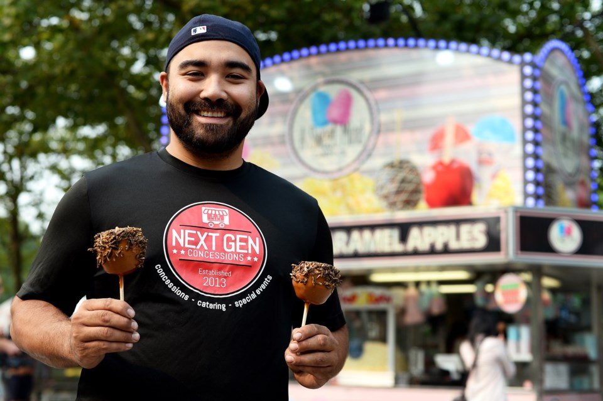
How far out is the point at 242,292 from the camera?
2.42 metres

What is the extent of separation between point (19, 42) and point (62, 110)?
234cm

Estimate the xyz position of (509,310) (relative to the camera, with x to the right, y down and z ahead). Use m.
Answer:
(2.82, 1.49, 11.20)

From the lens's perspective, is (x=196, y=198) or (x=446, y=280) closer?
(x=196, y=198)

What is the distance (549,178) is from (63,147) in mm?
16809

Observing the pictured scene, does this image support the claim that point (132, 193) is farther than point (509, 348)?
No

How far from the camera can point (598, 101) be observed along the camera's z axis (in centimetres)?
1733

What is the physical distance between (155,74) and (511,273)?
824cm

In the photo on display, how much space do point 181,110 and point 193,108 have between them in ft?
0.14

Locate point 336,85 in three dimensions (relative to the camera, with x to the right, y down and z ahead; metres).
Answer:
(0.55, -1.78, 12.80)

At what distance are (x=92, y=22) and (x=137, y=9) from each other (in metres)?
0.96

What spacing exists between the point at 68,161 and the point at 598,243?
723 inches

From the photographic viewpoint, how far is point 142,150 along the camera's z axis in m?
18.0

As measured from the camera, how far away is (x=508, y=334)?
11.3 meters

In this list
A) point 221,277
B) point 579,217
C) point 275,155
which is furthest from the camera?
point 275,155

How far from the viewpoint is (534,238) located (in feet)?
34.3

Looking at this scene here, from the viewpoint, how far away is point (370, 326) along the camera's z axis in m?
12.4

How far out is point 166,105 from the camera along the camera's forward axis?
2.59 m

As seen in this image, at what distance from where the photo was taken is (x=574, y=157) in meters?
12.6

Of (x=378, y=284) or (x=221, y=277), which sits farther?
(x=378, y=284)

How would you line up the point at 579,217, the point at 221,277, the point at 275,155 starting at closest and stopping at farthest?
the point at 221,277 → the point at 579,217 → the point at 275,155

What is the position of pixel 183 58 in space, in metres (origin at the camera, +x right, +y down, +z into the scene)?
(-0.36, -0.43, 2.51)

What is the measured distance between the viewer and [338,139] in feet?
41.6
